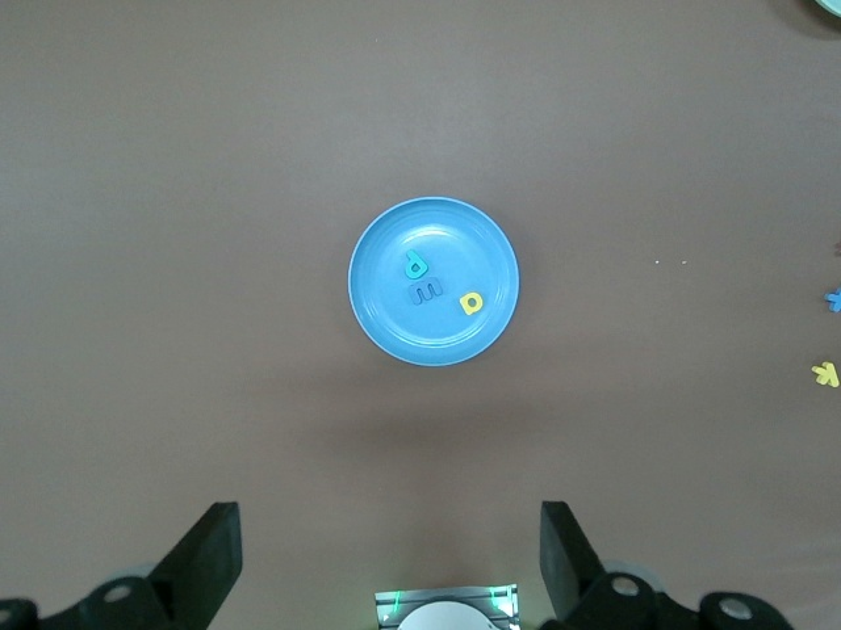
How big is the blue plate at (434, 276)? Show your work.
Real size: about 19.7 cm
Opposite edges: (348, 281), (518, 281)
Size in the image = 518 - 348 = 170 px
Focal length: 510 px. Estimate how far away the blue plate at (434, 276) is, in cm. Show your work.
Depth = focal length * real size / size in the image = 510 * 19.7 / 170 = 59.1 cm
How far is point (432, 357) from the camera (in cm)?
61.1
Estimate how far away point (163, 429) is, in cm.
65.3
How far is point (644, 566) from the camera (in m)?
0.681
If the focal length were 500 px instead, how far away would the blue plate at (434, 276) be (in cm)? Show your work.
Depth = focal length * real size / size in the image = 500 * 19.7 / 170 = 57.9 cm
